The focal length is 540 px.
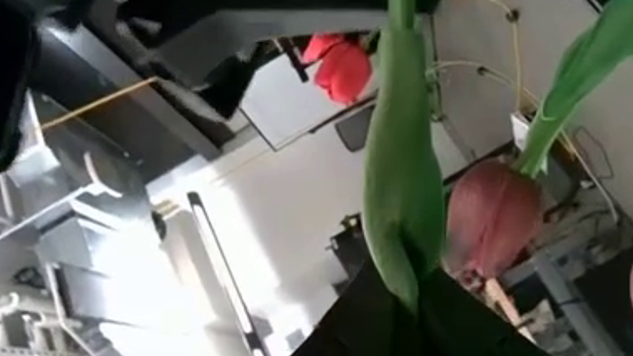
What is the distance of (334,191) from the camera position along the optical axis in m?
4.387

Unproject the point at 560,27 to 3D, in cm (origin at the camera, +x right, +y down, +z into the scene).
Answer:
(111.0, -68.4, 239.1)

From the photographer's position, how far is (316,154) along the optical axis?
444.2 cm

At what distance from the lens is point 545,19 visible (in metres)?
2.489

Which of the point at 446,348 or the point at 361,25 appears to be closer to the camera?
the point at 446,348

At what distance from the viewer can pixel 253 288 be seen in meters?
4.380

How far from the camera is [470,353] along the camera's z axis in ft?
0.213

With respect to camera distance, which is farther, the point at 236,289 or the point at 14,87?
the point at 236,289

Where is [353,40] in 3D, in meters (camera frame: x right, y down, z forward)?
(0.032, -0.116, 0.458)

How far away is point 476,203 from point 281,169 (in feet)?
14.007

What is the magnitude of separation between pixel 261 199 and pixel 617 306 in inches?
108.18

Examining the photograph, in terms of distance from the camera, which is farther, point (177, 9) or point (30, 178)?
point (30, 178)

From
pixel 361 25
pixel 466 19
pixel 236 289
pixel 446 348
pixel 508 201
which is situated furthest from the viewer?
pixel 236 289

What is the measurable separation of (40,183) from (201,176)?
1197 mm

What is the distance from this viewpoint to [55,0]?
139 mm

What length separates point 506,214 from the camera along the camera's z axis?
0.202 m

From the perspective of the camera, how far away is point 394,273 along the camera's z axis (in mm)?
89

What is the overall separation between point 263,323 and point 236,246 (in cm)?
65.1

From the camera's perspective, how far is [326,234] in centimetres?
435.6

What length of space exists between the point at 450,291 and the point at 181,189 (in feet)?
15.080

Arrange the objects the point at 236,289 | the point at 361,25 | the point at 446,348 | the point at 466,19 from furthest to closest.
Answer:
1. the point at 236,289
2. the point at 466,19
3. the point at 361,25
4. the point at 446,348

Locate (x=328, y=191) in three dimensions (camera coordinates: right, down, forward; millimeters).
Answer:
(102, 110, 4393)

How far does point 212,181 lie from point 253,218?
0.455 meters
